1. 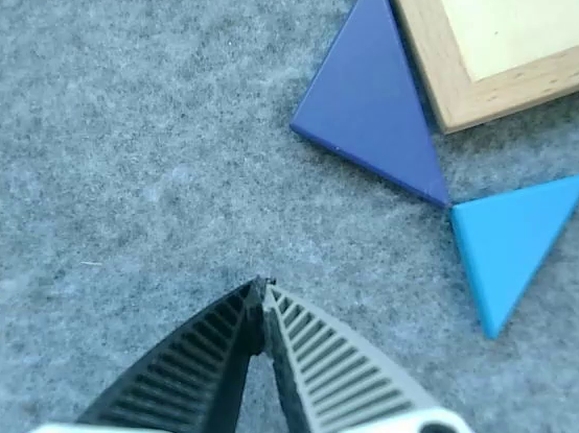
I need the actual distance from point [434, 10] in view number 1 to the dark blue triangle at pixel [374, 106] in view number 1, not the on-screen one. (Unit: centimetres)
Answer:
3 centimeters
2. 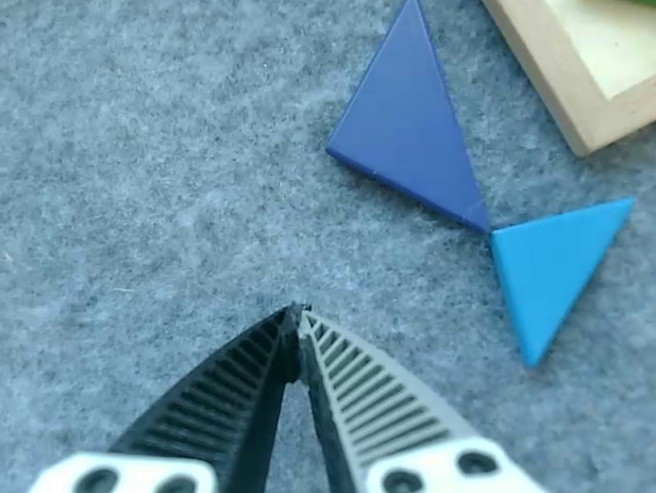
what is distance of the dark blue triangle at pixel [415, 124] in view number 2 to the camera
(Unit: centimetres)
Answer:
12 centimeters
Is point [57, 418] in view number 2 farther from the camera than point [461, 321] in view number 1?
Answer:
yes
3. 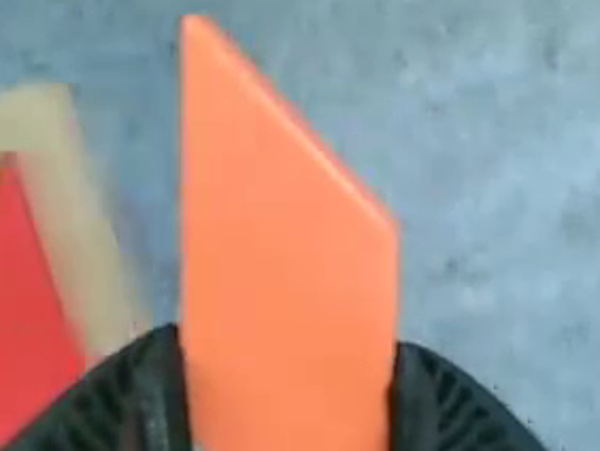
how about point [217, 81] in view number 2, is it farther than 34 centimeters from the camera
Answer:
no
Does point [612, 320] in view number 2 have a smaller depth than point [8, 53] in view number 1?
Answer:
yes
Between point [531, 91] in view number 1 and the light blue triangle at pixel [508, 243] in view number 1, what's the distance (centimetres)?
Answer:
4 centimeters
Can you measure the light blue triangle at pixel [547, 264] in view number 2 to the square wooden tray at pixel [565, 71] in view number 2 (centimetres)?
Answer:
5 centimeters
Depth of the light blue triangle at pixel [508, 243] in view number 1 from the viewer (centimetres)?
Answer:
11 centimeters
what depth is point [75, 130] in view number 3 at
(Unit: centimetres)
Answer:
16 centimeters
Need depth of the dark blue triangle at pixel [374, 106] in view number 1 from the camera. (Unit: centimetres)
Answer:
12 centimeters
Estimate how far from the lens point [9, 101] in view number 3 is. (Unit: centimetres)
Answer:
16 centimeters
